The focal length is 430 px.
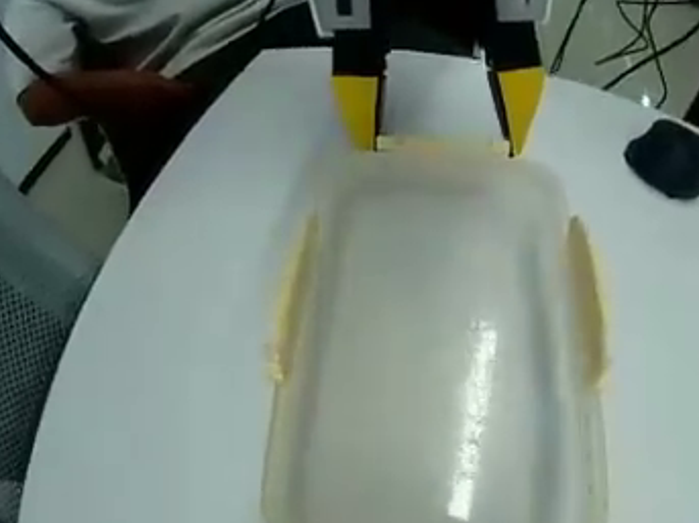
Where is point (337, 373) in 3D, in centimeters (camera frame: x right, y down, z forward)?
(-0.6, 4.7, 17.7)

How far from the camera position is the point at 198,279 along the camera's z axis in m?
0.216

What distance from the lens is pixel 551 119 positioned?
0.285 meters

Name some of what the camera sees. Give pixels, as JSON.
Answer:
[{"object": "clear plastic food container", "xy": [441, 365]}]

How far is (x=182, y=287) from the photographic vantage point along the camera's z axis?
0.214 m

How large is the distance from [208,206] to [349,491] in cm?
17.9

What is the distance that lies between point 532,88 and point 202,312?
0.606 feet

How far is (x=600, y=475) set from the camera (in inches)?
5.46

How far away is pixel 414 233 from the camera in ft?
0.716

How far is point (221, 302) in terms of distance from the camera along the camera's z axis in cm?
20.6

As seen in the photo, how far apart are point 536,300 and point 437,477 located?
0.318ft

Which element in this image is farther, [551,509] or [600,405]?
[600,405]

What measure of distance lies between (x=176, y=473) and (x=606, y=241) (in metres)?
0.250

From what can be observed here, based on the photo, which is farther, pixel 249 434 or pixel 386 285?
pixel 386 285

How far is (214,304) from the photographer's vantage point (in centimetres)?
20.6

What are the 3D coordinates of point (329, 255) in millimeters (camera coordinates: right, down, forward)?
(-10, -3, 215)

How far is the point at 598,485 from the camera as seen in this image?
0.136 m

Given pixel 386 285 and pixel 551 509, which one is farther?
pixel 386 285
